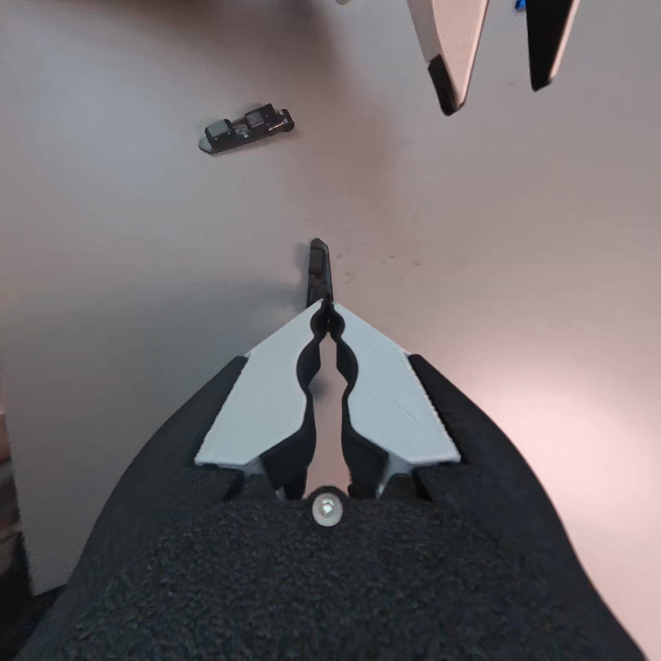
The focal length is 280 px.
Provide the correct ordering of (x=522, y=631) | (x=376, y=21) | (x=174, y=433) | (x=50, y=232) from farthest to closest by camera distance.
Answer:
(x=376, y=21)
(x=50, y=232)
(x=174, y=433)
(x=522, y=631)

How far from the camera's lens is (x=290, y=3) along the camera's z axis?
0.164m

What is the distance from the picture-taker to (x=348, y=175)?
0.166m

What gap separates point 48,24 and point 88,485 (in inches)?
9.81

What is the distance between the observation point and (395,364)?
9.2cm

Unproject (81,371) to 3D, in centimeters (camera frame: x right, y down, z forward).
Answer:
(-13.2, 2.2, 14.7)

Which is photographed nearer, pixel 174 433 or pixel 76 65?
pixel 174 433

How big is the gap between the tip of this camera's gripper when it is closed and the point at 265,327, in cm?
4.0

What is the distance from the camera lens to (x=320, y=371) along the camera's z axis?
16.2 cm

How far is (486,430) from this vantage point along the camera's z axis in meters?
0.071

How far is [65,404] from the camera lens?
0.146 meters

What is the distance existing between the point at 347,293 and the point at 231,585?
13.9 cm

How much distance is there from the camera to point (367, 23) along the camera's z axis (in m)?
0.169

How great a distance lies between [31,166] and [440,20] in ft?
0.665

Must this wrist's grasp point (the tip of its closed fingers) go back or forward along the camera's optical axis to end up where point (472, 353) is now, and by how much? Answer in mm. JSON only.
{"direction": "forward", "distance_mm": 19}

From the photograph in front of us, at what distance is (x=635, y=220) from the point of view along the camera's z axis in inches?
7.28

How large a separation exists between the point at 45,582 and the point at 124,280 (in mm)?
160

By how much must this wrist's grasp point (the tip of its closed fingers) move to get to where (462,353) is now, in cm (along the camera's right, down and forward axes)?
(8.2, 2.8, 1.8)

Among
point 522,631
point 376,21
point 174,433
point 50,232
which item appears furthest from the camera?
point 376,21

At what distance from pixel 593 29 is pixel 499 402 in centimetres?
25.4

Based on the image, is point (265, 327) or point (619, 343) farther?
point (619, 343)

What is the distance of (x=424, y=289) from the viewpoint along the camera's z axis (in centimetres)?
16.9

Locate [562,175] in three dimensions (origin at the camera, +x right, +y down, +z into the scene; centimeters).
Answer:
(15.0, -10.0, 18.0)

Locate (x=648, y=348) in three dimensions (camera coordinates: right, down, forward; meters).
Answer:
(0.211, 0.012, 0.184)

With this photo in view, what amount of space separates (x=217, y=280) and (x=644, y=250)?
276 mm

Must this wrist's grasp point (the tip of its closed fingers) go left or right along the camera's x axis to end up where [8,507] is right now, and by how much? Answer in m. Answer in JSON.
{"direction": "left", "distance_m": 0.173}

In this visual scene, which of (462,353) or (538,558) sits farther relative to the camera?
(462,353)
